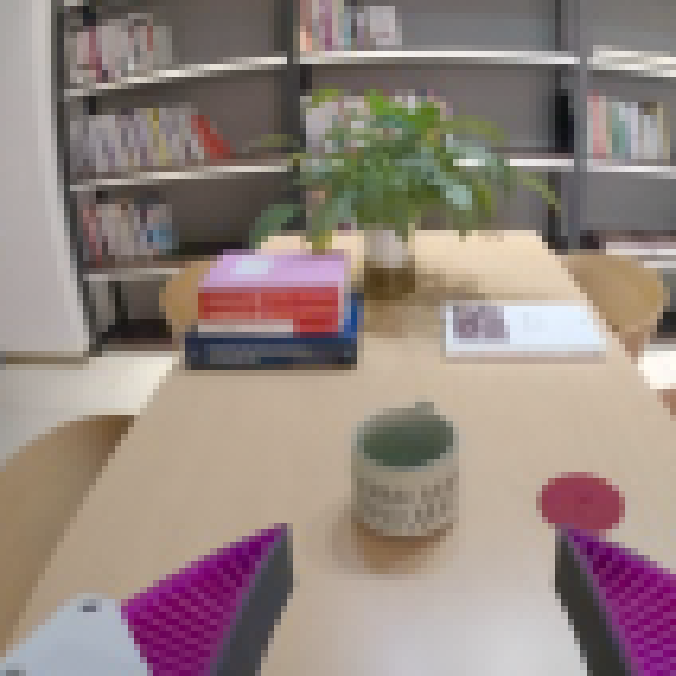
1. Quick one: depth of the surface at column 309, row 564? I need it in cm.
Roughly 46.6 cm from the viewpoint.
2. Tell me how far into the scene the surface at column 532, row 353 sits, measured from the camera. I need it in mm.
761 mm or so.
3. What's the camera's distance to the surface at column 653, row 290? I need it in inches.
About 41.1 in from the camera.
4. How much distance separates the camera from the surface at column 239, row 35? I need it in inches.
Its depth is about 83.6 in.
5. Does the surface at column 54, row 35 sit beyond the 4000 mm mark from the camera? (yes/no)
No
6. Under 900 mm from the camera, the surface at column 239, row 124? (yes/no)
No
